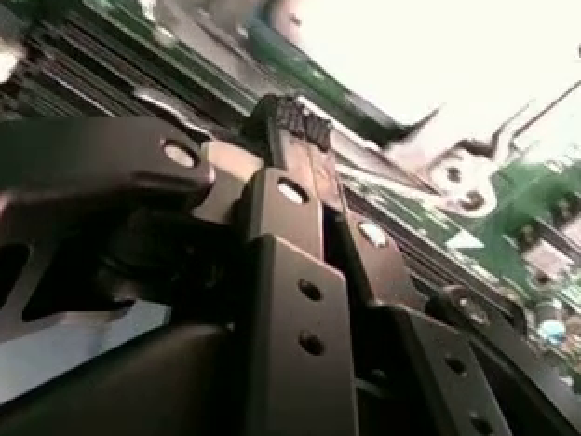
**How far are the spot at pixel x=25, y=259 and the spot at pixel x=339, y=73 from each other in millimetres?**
81

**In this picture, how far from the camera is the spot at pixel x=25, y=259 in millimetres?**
95

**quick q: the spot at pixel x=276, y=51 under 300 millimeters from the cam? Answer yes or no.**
Yes

